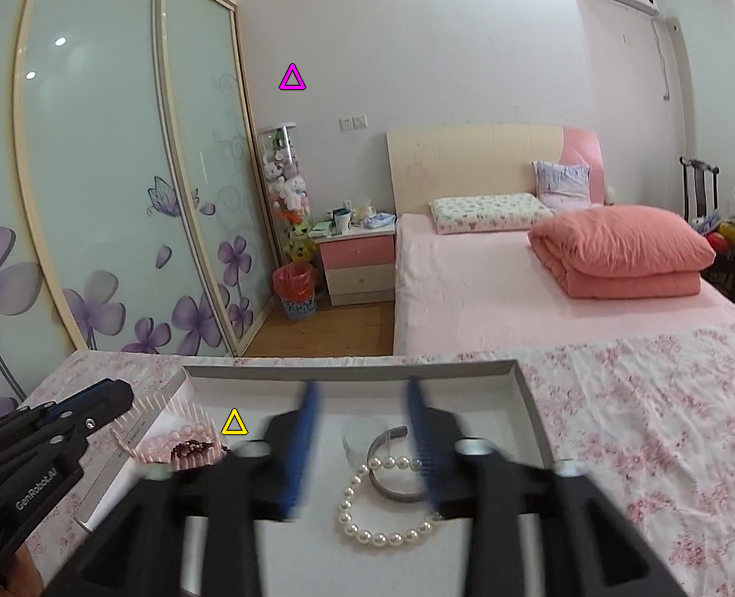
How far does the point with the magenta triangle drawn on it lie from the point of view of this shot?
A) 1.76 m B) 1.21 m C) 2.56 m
A
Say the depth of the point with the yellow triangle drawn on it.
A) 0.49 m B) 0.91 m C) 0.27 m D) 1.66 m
C
